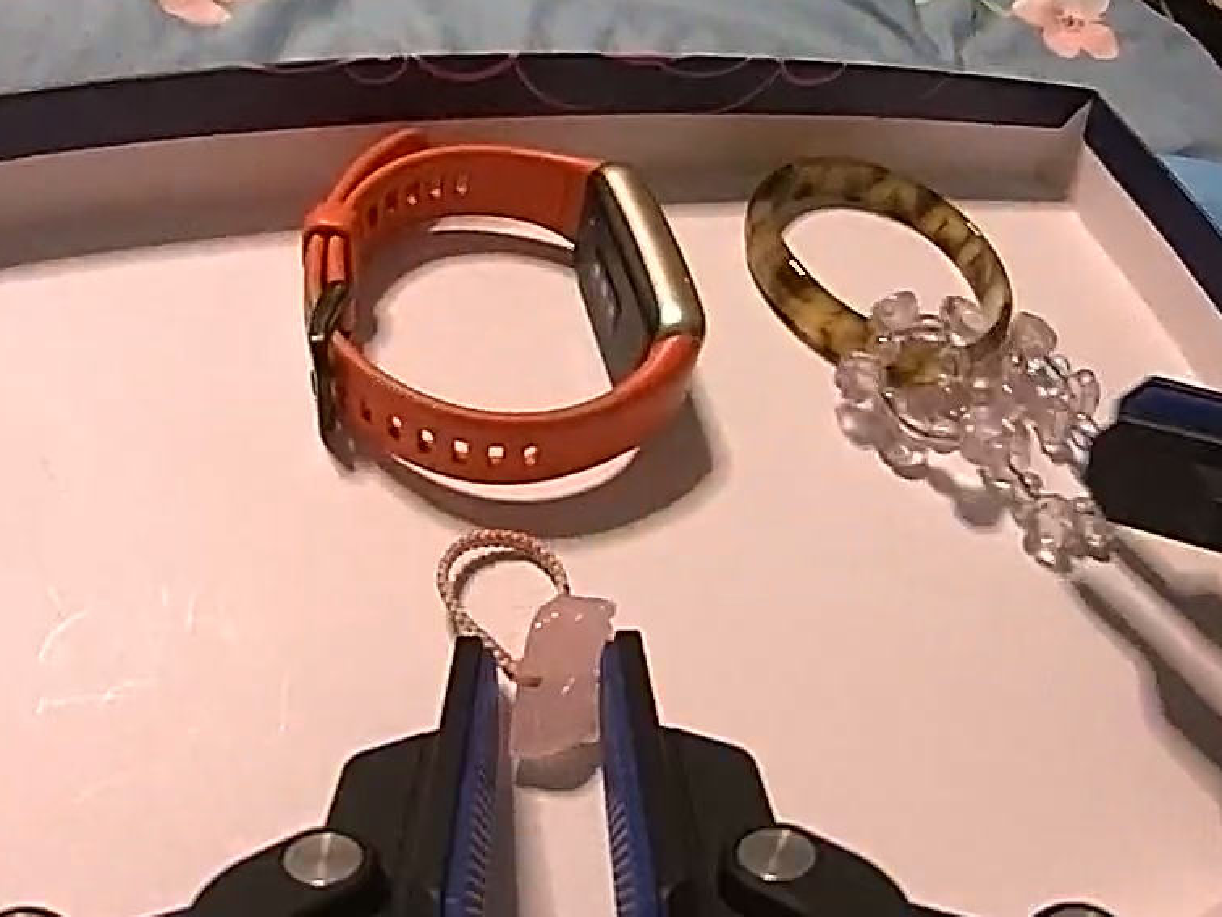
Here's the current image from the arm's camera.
<question>Looking at the orange watch, how wide is it?
(A) 6.1 cm (B) 12.3 cm</question>
<answer>A</answer>
<question>Find the depth of the orange watch.
(A) 8.0 cm (B) 15.7 cm</question>
<answer>B</answer>
<question>I'd like the distance from the camera to the pink charm.
(A) 13.4 cm (B) 9.0 cm</question>
<answer>A</answer>
<question>Say how far the orange watch at x=639, y=295 is from the pink charm at x=558, y=667.
(A) 6.0 cm (B) 12.8 cm</question>
<answer>A</answer>
